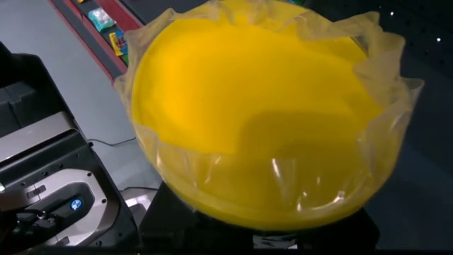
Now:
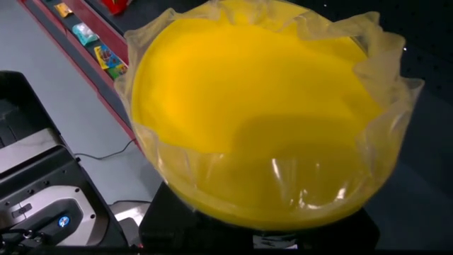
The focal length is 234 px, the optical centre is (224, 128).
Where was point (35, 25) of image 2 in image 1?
[53, 10]
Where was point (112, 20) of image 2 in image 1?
[129, 5]
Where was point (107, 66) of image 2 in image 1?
[121, 52]
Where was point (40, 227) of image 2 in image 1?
[53, 208]
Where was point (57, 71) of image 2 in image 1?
[73, 57]
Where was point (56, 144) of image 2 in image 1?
[70, 127]
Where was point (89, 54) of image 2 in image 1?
[104, 40]
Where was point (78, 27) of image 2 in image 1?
[94, 13]
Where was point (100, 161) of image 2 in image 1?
[113, 147]
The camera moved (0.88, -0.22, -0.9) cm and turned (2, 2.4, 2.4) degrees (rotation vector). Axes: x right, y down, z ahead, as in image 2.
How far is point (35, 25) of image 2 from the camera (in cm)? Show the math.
Same point in image 1: (53, 10)
Lens distortion: small
With the camera's turn undone = (53, 10) rotated by (-2, -2.4, -2.4) degrees = (36, 24)
Shift in x = 36 - 35 = 1 px, too small to triangulate
Depth ~ 167.4 cm
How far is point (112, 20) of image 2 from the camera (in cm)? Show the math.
Same point in image 1: (129, 5)
Lens distortion: small
With the camera's turn undone = (129, 5) rotated by (-2, -2.4, -2.4) degrees = (114, 17)
Shift in y = 17 - 20 = -3 px, too small to triangulate
Depth ~ 43.3 cm
